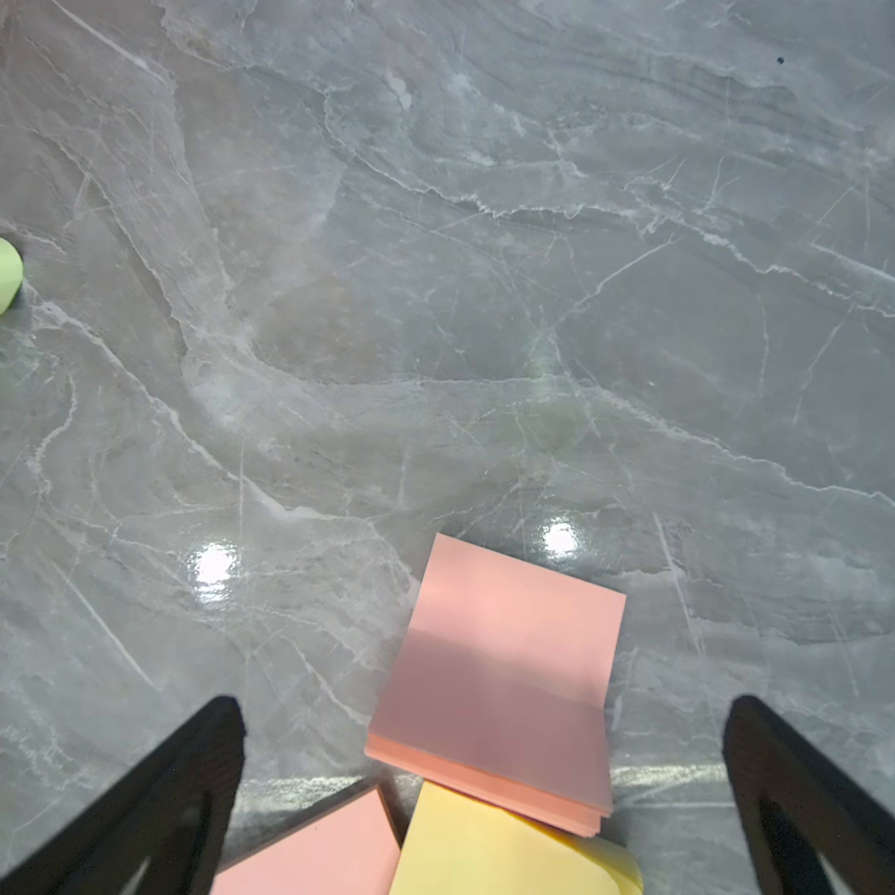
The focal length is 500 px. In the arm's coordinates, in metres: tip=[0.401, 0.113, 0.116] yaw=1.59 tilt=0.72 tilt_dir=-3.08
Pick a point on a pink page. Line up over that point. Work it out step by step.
Pink page: pixel (338, 855)
Going straight down, the gripper lands at: (498, 652)
Error right in the image ≈ -0.055 m
Error up in the image ≈ -0.062 m
Image right, in the arm's axes = (cos(yaw), sin(yaw)) = (cos(1.59), sin(1.59)) = (-0.019, 1.000)
Image up, in the arm's axes = (-sin(yaw), cos(yaw)) = (-1.000, -0.019)
Move = error right × image right + error up × image up = -0.055 × (-0.019, 1.000) + (-0.062) × (-1.000, -0.019) = (0.063, -0.054) m
New position = tip + move = (0.401, 0.113) + (0.063, -0.054) = (0.464, 0.059) m
Length of the move = √(0.063² + (-0.054)²) = 0.083 m
Lined up already (within 0.02 m)? 0.083 ≥ 0.02, so no
